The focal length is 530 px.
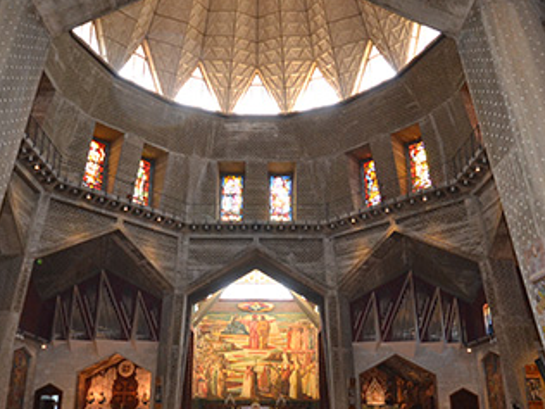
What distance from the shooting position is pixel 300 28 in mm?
21515

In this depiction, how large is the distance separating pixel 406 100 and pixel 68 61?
11.0 metres

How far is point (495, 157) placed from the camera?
7.75 metres

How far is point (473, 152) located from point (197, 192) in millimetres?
9899

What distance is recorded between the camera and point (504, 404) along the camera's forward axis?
1618cm

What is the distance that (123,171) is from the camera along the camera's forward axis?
19.0 metres

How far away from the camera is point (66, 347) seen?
19.4 metres

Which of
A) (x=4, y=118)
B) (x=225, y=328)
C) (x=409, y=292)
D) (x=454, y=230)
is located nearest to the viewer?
(x=4, y=118)

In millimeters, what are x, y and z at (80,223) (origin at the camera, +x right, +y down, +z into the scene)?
(-6182, 634, 16827)

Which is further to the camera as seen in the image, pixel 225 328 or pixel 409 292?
pixel 225 328

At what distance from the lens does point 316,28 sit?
21.2m

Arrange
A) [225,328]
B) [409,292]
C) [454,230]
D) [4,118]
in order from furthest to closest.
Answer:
[225,328] → [409,292] → [454,230] → [4,118]

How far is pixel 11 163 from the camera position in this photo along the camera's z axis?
7470 millimetres

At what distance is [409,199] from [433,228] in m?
1.22

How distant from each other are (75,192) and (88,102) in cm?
322

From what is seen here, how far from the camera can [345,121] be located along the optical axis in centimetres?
2012

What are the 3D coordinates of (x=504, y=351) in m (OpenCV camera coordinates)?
(6.22, 3.96, 14.10)

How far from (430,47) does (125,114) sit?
10.4m

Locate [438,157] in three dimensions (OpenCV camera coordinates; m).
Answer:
(5.41, -1.46, 17.69)

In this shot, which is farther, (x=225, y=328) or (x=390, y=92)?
(x=225, y=328)

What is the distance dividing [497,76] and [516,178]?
1.56 metres

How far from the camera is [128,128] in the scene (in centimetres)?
1910

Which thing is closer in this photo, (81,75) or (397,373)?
(81,75)
